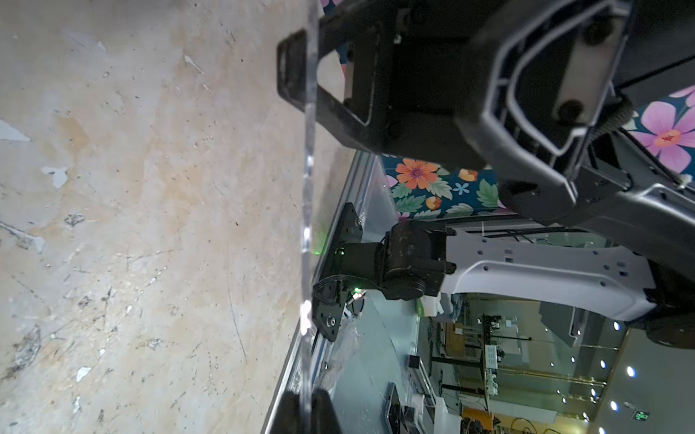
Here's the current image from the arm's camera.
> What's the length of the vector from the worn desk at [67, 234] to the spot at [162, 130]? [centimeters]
Around 9.4 centimeters
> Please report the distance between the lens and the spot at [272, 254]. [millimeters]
Around 331 millimeters
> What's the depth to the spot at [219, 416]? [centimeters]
Around 24.8 centimeters
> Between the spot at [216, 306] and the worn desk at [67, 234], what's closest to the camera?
The worn desk at [67, 234]
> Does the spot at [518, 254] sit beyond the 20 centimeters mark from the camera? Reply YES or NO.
YES
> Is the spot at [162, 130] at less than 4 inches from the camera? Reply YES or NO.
NO
